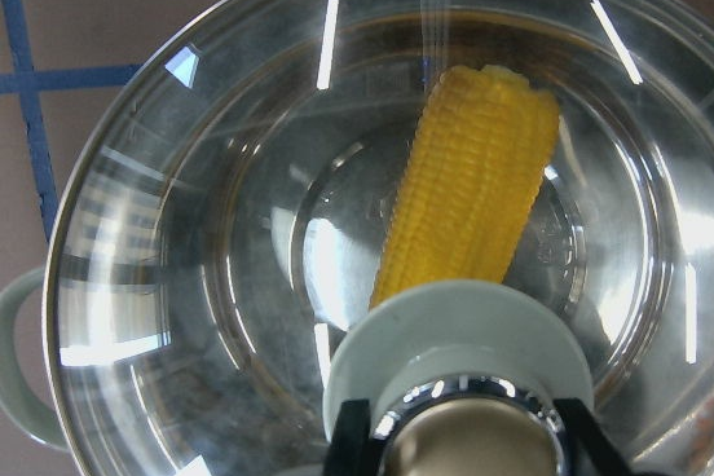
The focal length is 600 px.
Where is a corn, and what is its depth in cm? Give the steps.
Pixel: (486, 129)
Edges: (403, 176), (528, 213)
Span in the image = √((528 − 403)² + (213 − 176)²) = 130 px
True span ≈ 4.8 cm
Distance = focal length × true span ÷ span in the image = 600 × 4.8 ÷ 130 = 22.2 cm
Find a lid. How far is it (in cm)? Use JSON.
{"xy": [228, 203], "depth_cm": 23.5}
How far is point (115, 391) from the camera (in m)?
0.192
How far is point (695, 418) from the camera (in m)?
0.212
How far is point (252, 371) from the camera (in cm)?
24.8
